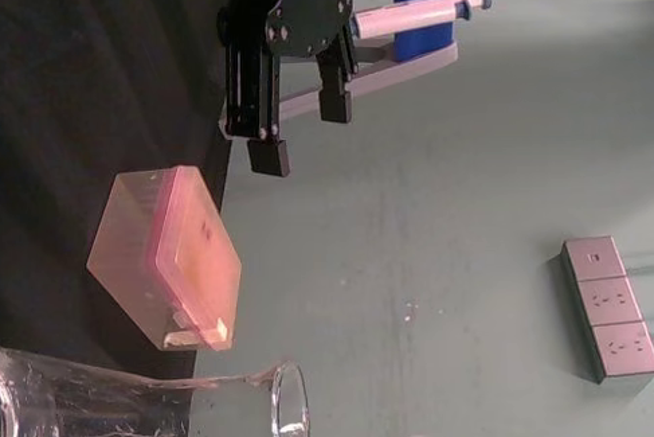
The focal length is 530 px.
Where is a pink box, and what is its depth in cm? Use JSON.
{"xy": [164, 258], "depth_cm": 31.9}
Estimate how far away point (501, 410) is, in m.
0.787
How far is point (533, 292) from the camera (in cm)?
89.6
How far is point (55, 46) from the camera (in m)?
0.303
